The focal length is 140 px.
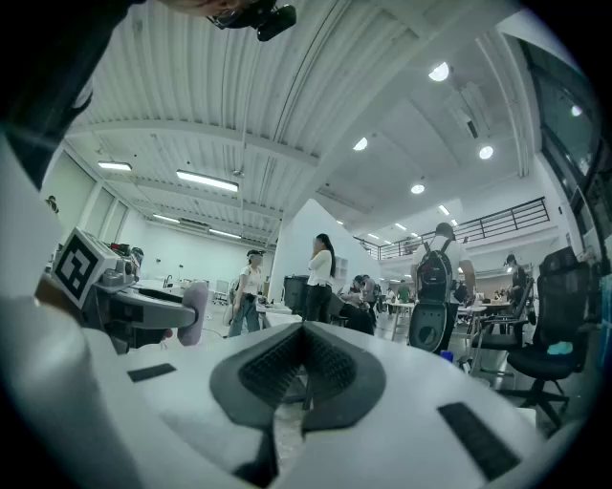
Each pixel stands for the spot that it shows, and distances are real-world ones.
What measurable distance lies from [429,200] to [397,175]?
1904 mm

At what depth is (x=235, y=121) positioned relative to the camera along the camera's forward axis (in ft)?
4.02

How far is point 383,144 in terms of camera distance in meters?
3.43

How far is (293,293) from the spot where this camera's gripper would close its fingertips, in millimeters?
2279

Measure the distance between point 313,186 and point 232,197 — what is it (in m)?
1.87

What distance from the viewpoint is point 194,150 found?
1.55m

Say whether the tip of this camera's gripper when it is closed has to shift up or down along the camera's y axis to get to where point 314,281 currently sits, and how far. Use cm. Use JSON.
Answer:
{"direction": "down", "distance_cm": 33.2}

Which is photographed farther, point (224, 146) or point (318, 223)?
point (318, 223)

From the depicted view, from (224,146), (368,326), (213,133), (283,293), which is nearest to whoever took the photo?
(213,133)

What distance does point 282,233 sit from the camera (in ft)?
9.13

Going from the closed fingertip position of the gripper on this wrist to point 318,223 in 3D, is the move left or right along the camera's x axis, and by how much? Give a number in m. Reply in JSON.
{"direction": "right", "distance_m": 0.313}

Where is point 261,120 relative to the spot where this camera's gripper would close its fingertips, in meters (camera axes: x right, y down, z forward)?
(-0.481, -1.428, 1.120)

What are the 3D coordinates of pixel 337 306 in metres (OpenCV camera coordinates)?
(0.478, 0.922, 2.153)

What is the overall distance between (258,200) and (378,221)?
5.90m

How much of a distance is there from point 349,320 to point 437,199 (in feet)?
19.58

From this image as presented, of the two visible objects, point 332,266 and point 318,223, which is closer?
point 332,266

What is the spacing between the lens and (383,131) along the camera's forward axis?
3062mm

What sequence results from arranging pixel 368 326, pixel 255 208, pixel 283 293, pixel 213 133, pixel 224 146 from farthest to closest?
pixel 255 208 → pixel 283 293 → pixel 368 326 → pixel 224 146 → pixel 213 133

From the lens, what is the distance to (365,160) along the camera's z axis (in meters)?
4.10

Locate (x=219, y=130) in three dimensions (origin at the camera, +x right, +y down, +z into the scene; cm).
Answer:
(-102.3, -137.9, 126.2)

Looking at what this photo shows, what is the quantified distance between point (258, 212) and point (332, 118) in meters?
2.32

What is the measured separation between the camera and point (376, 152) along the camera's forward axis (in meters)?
3.73

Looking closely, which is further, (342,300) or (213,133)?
(342,300)

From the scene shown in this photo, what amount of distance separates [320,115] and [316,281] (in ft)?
5.81

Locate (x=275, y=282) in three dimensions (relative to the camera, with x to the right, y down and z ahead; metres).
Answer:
(-0.553, 0.624, 2.521)

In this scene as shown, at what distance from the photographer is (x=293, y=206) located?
2.51m

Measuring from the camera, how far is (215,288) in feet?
13.22
